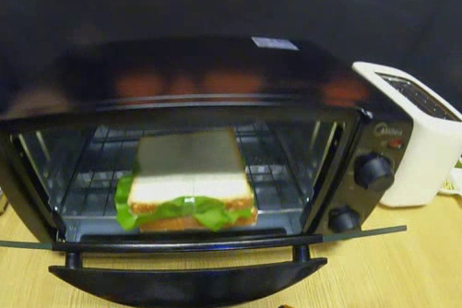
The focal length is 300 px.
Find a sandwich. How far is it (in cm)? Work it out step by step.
Pixel: (186, 192)
Opposite edges: (116, 190), (245, 176)
Size in pixels = √((245 - 116)² + (190 - 176)²) = 130 px
Physical size ≈ 9.6 cm
Depth = focal length · physical size / size in pixels = 300 · 9.6 / 130 = 22.2 cm
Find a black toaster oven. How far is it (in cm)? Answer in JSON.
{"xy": [268, 90], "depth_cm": 18.5}
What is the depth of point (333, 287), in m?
0.27
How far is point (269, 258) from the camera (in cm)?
30.1
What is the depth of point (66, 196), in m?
0.27
